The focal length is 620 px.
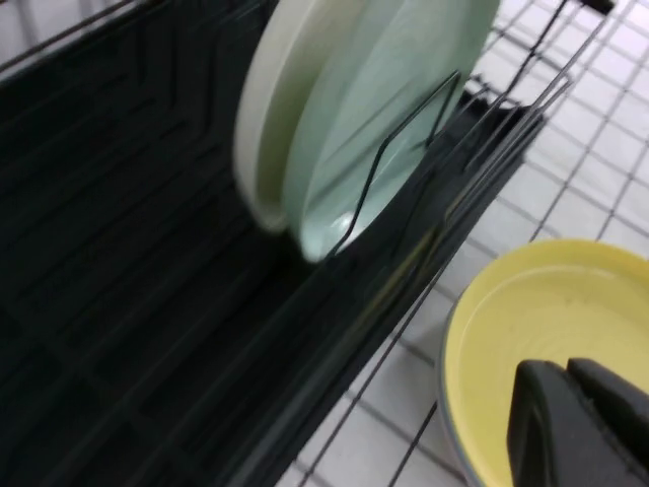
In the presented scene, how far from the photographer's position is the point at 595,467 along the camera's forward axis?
0.259ft

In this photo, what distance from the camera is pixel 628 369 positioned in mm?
402

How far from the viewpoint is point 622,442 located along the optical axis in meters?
0.089

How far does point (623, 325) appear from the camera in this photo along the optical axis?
0.417m

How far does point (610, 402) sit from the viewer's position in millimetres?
97

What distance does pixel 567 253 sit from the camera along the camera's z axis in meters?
0.418

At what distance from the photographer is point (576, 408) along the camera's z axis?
0.307ft

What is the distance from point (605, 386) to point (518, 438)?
0.020 meters

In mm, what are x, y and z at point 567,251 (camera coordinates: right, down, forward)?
(161, 1, 416)

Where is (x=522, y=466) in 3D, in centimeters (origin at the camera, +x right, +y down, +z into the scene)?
(3.4, 3.8, 10.9)

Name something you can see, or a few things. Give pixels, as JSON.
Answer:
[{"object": "mint-green plate", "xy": [395, 113]}, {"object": "yellow plate", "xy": [548, 325]}]

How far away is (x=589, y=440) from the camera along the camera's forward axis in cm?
8.5
